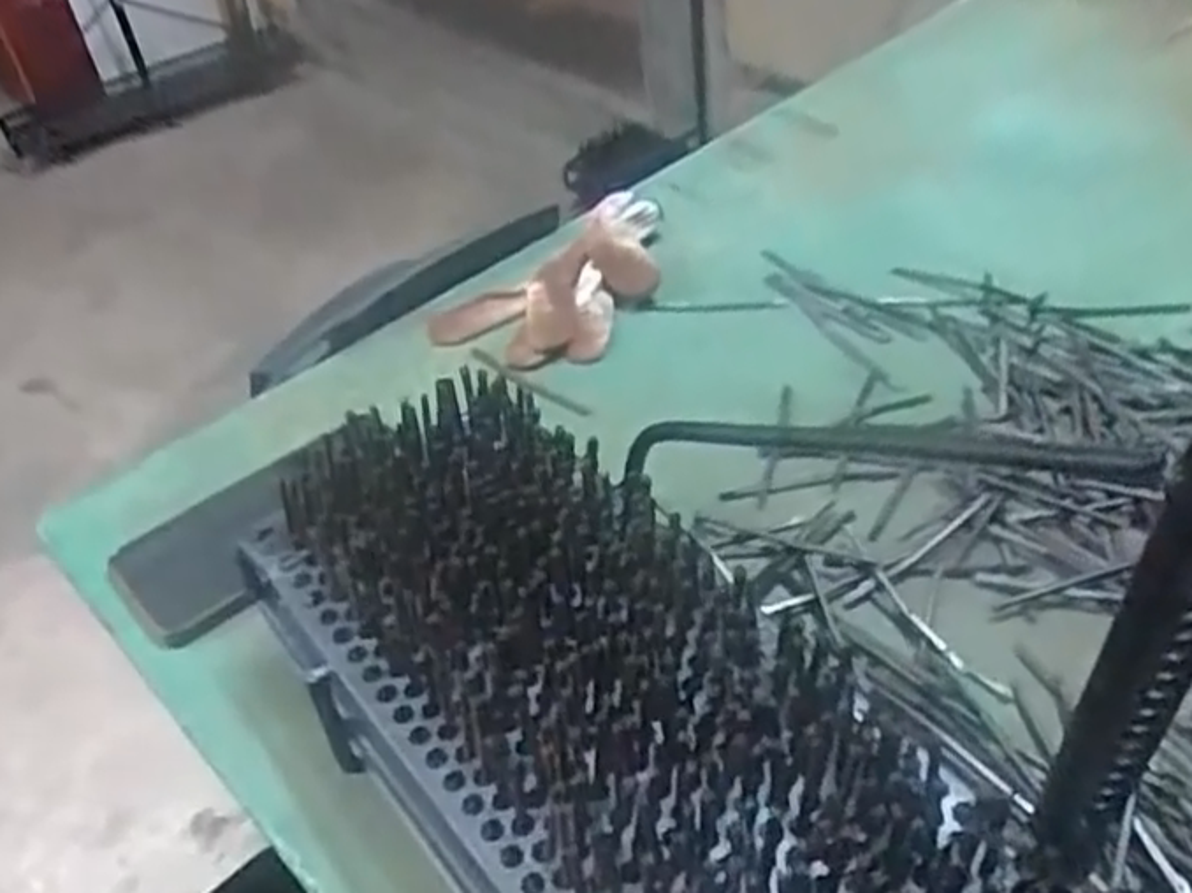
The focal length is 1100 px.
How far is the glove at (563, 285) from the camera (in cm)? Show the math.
Opposite edges: (441, 345), (652, 201)
Actual size ≈ 16.7 cm
Size in the image = √((652 − 441)² + (345 − 201)²) = 255 px
Distance = focal length × actual size / size in the image = 1100 × 16.7 / 255 = 72.0 cm
